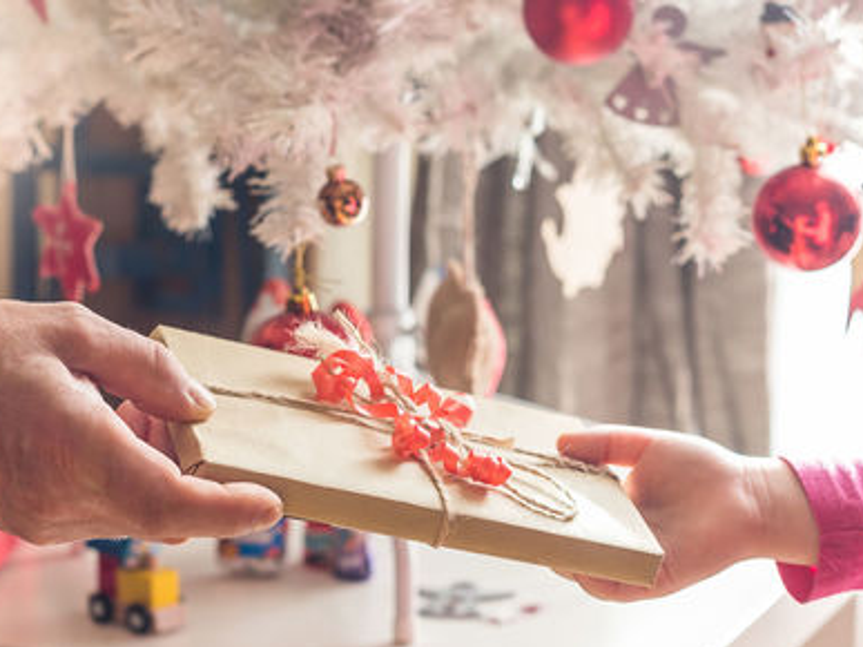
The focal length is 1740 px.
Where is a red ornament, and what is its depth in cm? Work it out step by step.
Position in the image: (806, 215)
Edge pixels: (808, 143), (808, 271)
Size in pixels = 271 − 143 = 128 px
True size ≈ 7.2 cm
Distance from the camera = focal length × true size / size in pixels = 1740 × 7.2 / 128 = 97.9 cm
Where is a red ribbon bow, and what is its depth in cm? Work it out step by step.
Position in the image: (404, 422)
Edge pixels: (322, 362), (509, 476)
Size in pixels = √((509 − 322)² + (476 − 362)²) = 219 px
True size ≈ 11.1 cm
Distance from the camera = focal length × true size / size in pixels = 1740 × 11.1 / 219 = 88.2 cm
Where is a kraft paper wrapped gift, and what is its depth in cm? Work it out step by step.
Position in the image: (391, 483)
Edge pixels: (154, 335), (658, 554)
Size in pixels = √((658 − 154)² + (554 − 335)²) = 550 px
True size ≈ 26.2 cm
Distance from the camera = focal length × true size / size in pixels = 1740 × 26.2 / 550 = 82.9 cm
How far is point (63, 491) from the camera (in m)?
0.79
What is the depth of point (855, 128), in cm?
102.2
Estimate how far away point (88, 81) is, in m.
1.12
